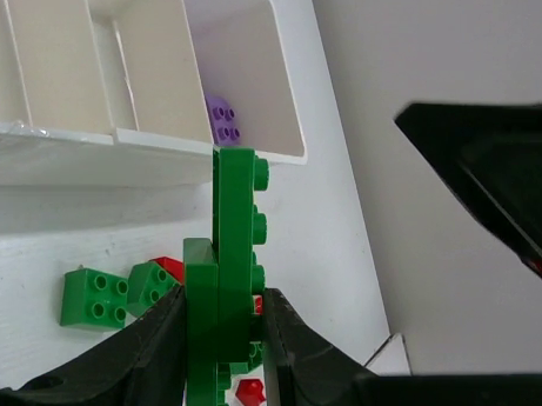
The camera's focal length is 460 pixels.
If this photo were flipped vertically, top to bottom, would the purple lego at pixel [226, 133] be on the left or right side of the green studded plastic brick at pixel [95, 295]?
right
Cutting the photo along a vertical line between the green studded plastic brick at pixel [95, 295] and the purple lego at pixel [226, 133], which half, right or left, would the purple lego at pixel [226, 133] end up in?
right
Taking the top-left corner as the origin, which would have the minimum y pixel coordinate, the green studded plastic brick at pixel [95, 295] or the purple lego at pixel [226, 133]?
the purple lego
